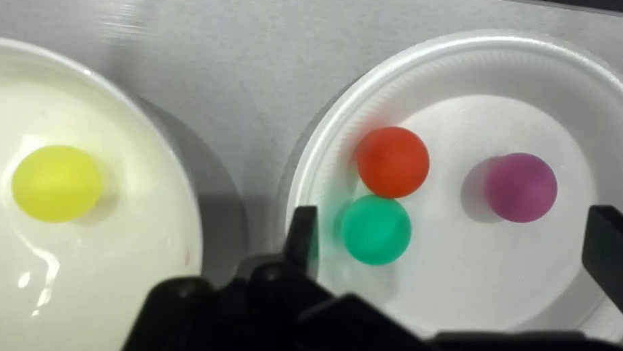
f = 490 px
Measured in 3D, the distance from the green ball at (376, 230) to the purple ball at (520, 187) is 8.4cm.
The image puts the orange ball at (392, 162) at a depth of 27.0cm.
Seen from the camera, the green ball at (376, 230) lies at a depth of 27.6cm.
